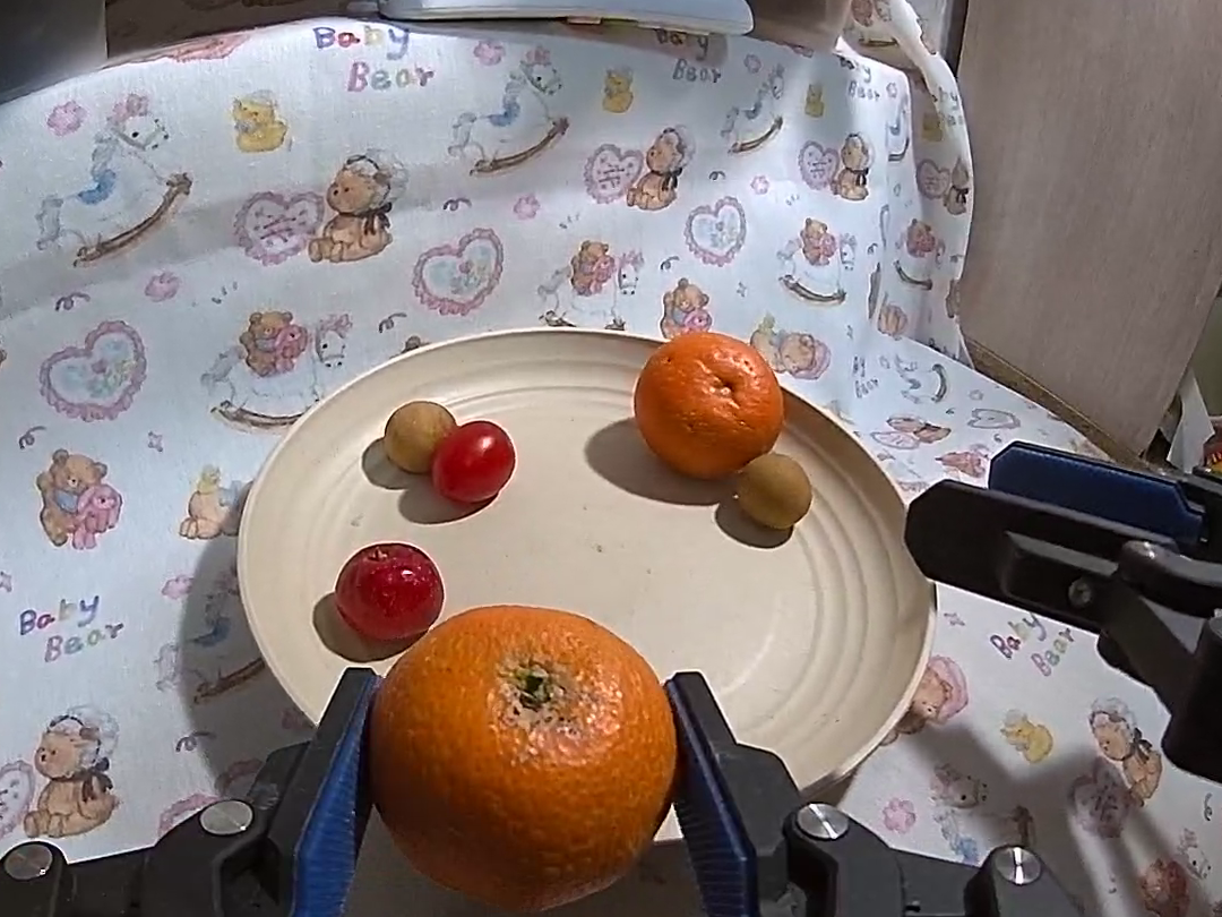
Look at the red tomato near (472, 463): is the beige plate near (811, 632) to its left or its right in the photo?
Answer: right
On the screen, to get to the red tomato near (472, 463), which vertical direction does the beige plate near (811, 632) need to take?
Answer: up
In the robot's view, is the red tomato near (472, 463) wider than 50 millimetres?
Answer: No
